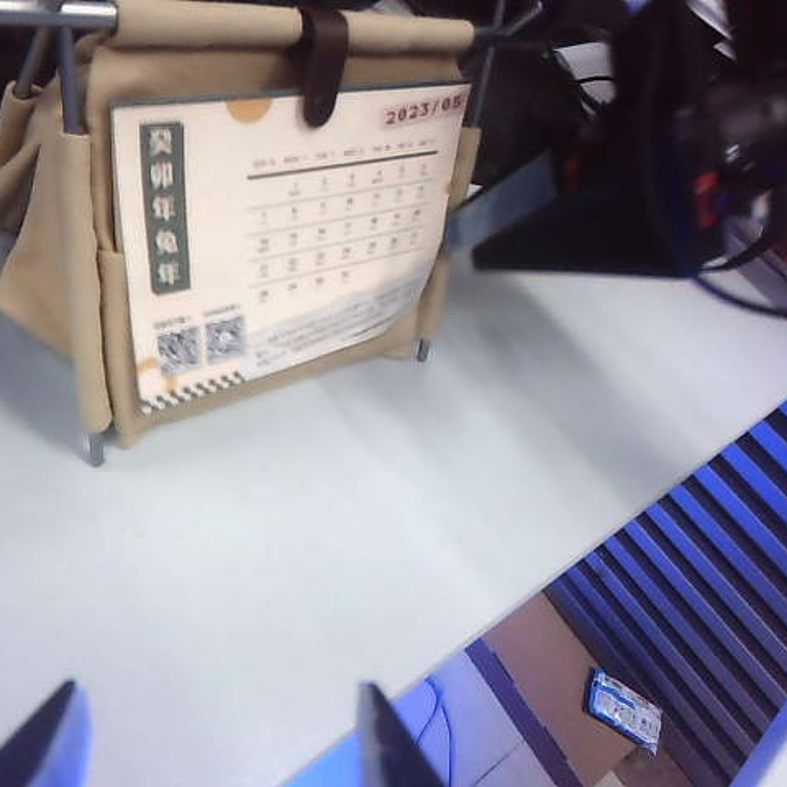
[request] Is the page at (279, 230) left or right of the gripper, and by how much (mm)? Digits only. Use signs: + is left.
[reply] -2
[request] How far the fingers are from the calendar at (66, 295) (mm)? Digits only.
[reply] 187
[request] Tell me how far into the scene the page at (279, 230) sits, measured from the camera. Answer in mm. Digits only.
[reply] 279
